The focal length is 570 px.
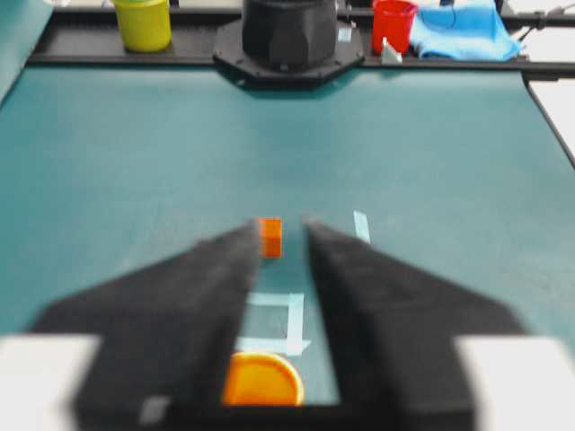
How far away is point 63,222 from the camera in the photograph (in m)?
0.515

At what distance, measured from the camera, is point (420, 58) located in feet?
2.501

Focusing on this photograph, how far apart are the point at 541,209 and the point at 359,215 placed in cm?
17.4

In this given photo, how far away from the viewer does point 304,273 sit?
1.543ft

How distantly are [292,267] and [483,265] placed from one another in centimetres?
16.0

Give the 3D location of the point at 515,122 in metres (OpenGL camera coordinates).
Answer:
(0.281, 0.105, -0.672)

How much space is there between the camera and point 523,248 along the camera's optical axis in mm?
495

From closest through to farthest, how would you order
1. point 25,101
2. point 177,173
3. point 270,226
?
point 270,226
point 177,173
point 25,101

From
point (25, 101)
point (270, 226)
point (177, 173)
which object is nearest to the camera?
point (270, 226)

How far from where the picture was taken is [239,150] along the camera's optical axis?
2.018 ft

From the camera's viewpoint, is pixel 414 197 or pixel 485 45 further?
pixel 485 45

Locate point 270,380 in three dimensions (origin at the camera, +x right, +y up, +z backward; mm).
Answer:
(-4, -103, -348)

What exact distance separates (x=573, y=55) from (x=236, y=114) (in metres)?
0.477

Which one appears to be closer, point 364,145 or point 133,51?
point 364,145

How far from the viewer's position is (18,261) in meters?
0.476

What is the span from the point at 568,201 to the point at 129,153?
44.5cm

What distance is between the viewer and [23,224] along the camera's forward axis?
513 mm

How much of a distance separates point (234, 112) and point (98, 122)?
6.19 inches

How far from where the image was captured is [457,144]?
2.073ft

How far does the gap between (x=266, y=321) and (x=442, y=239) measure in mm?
179

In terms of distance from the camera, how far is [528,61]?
2.480 feet

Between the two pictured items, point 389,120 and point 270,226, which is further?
point 389,120

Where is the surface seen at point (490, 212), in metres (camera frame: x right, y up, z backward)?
(0.200, -0.001, -0.535)
